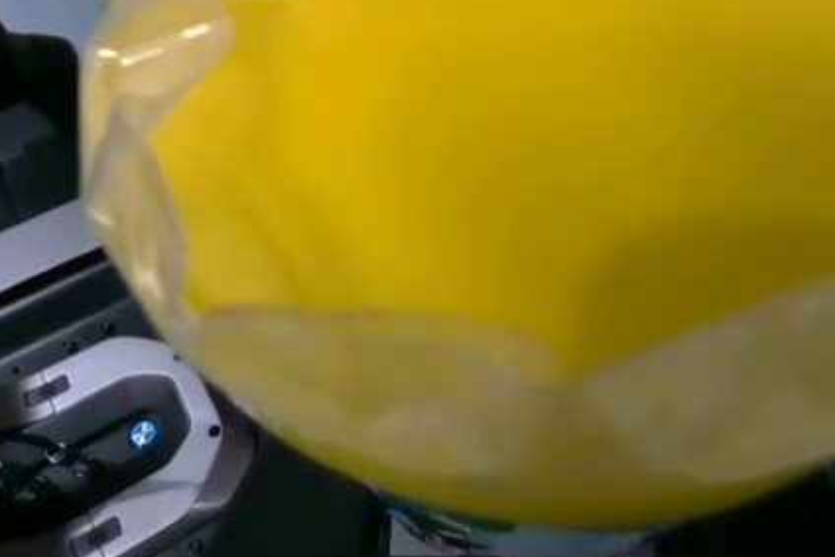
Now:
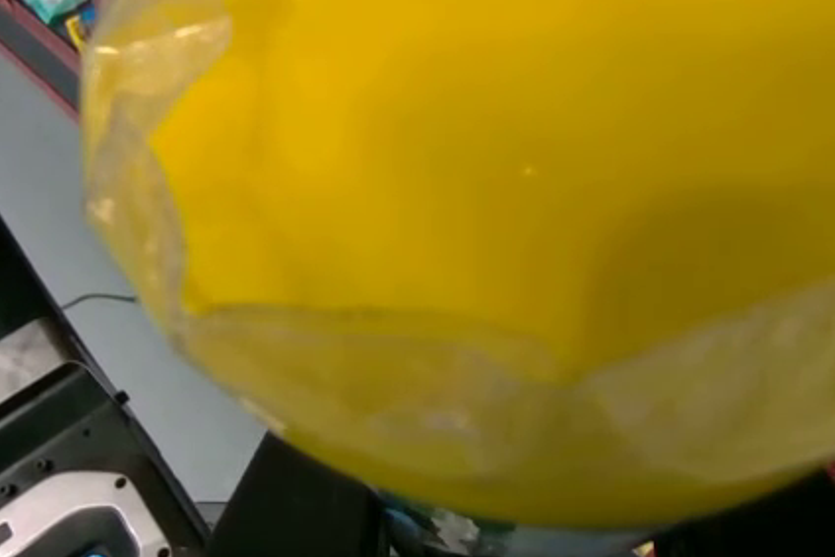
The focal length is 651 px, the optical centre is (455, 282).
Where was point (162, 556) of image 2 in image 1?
[213, 432]
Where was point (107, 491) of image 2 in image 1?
[164, 361]
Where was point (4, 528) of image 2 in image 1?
[63, 380]
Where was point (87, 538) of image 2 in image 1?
[141, 404]
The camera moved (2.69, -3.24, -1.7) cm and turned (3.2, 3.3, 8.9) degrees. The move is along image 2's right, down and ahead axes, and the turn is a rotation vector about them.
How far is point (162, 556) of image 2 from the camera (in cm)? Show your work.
Match in image 1: (213, 432)
Lens distortion: small
With the camera's turn undone = (213, 432) rotated by (-3.2, -3.3, -8.9) degrees = (195, 515)
Disparity in y = 515 − 556 = -41 px
Pixels from centre = 515 − 282 = 233 px
Depth = (focal length × move down − pixels from centre × move ahead) / disparity = (651 × (-3.24) − 233 × (-1.7)) / (-41) = (-2109.24 − (-396.1)) / (-41) = -1713.14 / (-41) = 41.8 cm
